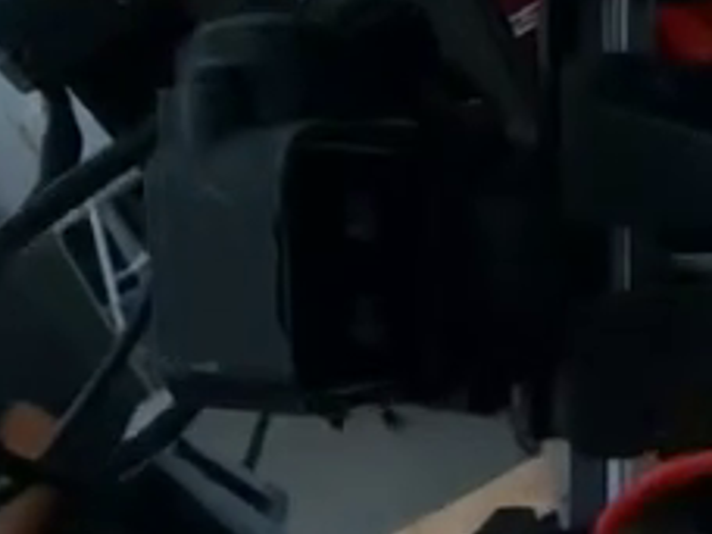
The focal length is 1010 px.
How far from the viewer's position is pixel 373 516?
2.55m

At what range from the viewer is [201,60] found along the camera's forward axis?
0.586 feet

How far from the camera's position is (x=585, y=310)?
0.17 metres

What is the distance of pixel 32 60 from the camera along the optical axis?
0.24 m

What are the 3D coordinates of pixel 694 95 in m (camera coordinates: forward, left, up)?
(0.172, -0.058, 0.030)

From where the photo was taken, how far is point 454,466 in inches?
99.53

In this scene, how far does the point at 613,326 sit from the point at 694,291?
0.01 m

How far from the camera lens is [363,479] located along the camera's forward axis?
2806mm

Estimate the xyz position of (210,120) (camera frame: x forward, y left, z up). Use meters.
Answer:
(0.176, 0.023, 0.024)

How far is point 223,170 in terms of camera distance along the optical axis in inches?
6.85

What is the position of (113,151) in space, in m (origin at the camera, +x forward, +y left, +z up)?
(0.230, 0.051, 0.024)

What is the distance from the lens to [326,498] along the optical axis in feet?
9.35

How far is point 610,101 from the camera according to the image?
6.73 inches
